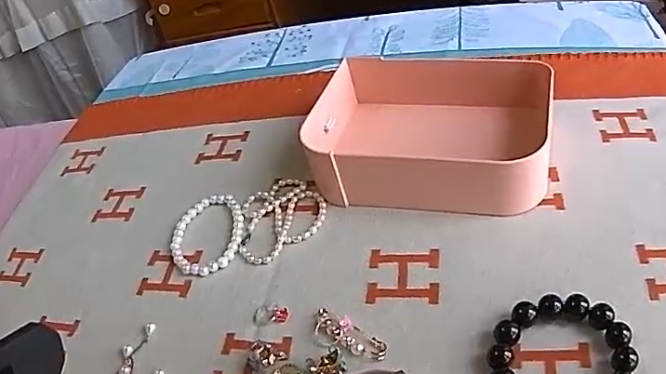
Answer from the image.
1. the depth at the pink tray?
Approximately 18.0 in.
2. How much is the width of the pink tray?
Approximately 7.4 in.
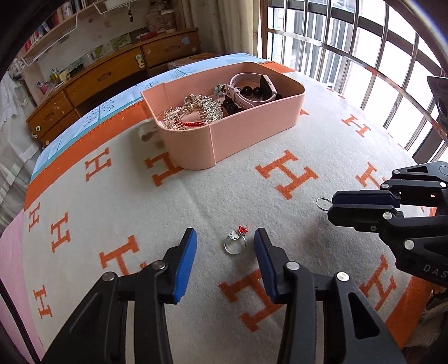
3. the depth at the jewelry @ (x=235, y=235)?
Approximately 5.1 in.
4. How much is the width of the jewelry @ (x=235, y=235)?
Approximately 0.6 in.
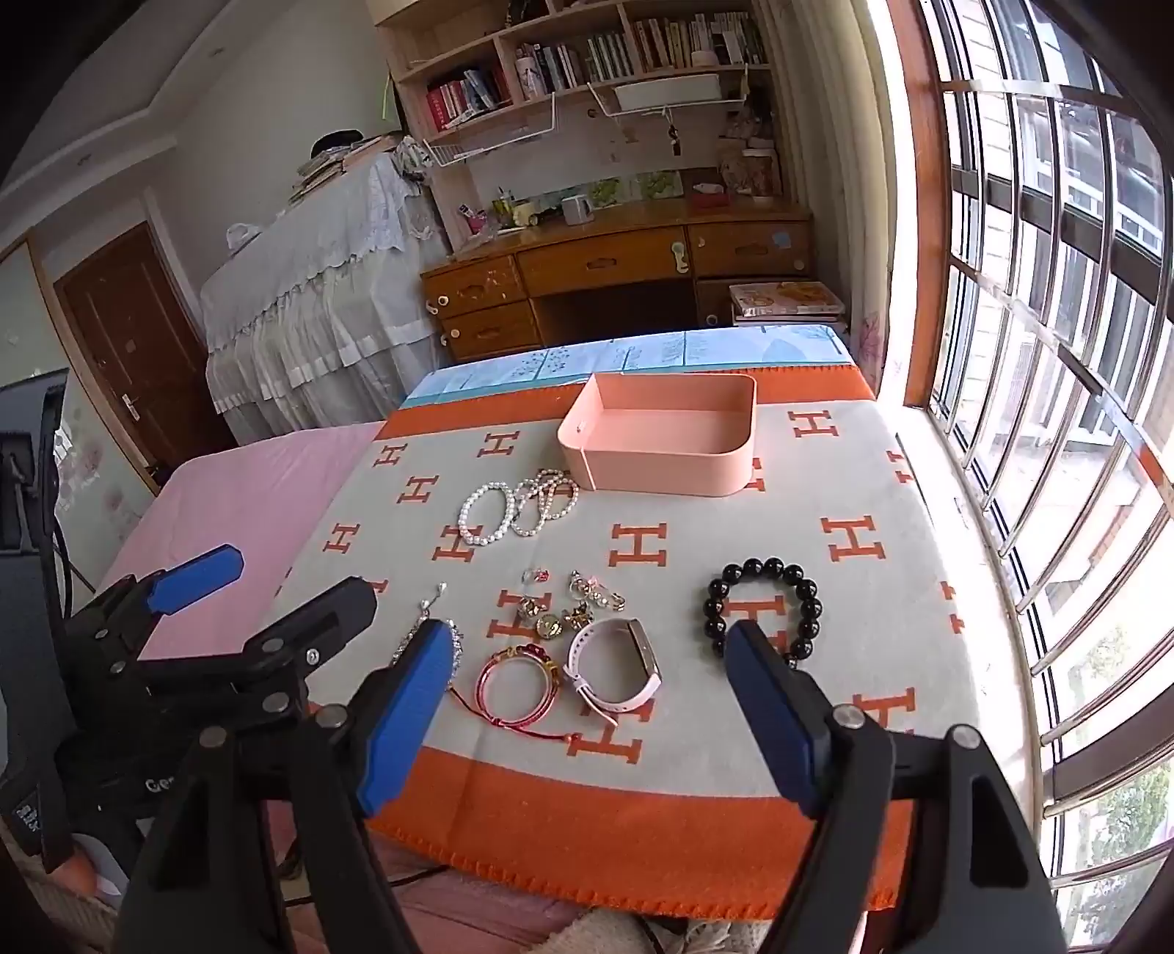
5. the depth at the pink-strapped watch?
Approximately 12.1 in.
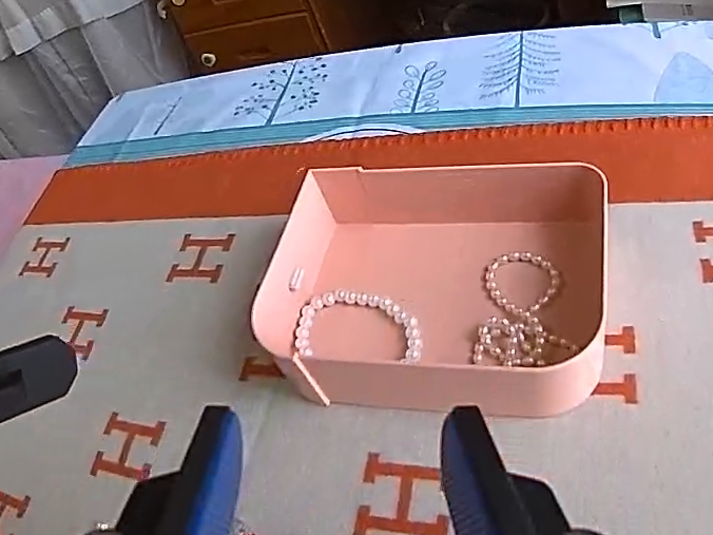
6. the depth at the pink box?
Approximately 15.6 in.
